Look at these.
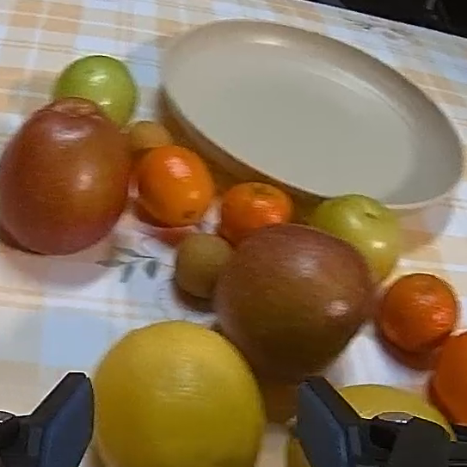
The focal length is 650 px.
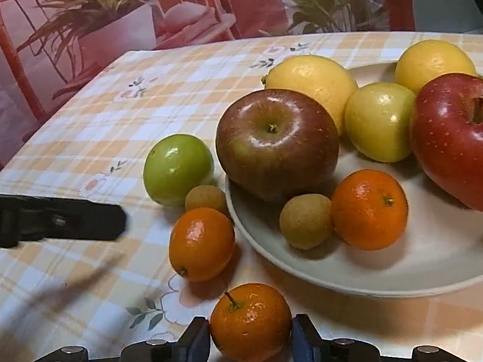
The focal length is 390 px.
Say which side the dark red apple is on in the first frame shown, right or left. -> left
